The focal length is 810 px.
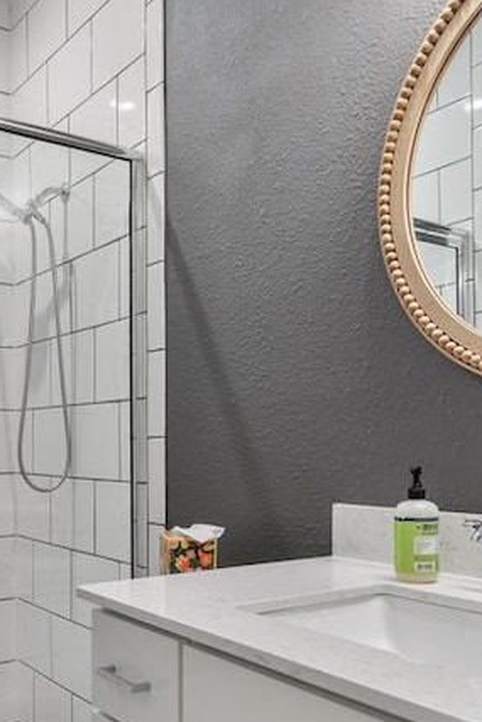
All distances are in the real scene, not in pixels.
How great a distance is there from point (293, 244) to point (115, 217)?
650 mm

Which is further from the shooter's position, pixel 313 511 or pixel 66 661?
pixel 66 661

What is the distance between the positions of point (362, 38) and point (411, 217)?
363 millimetres

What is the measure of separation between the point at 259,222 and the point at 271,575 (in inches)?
30.8

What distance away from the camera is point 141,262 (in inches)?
83.7

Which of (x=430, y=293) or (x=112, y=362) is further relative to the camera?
(x=112, y=362)

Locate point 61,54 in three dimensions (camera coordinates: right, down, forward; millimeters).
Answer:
(-531, -873, 2538)

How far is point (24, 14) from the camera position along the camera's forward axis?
2778 millimetres

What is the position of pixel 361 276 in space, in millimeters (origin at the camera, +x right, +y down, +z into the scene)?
(211, -141, 1508)

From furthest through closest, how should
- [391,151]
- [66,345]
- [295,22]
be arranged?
[66,345] → [295,22] → [391,151]

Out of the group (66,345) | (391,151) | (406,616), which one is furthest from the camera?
(66,345)

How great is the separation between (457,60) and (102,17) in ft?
4.23

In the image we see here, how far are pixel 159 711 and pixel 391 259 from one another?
84 cm

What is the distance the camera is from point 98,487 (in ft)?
6.68

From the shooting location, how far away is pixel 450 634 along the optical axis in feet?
3.63

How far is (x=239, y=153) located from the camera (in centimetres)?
183

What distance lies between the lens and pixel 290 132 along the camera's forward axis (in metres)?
1.70

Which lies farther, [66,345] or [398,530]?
[66,345]

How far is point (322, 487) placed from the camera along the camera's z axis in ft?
5.02

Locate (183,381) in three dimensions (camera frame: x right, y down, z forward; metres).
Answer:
(-0.14, 0.06, 1.93)

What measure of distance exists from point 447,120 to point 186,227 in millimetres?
741

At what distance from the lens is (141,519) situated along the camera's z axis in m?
2.03

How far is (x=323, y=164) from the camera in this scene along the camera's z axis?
1611mm
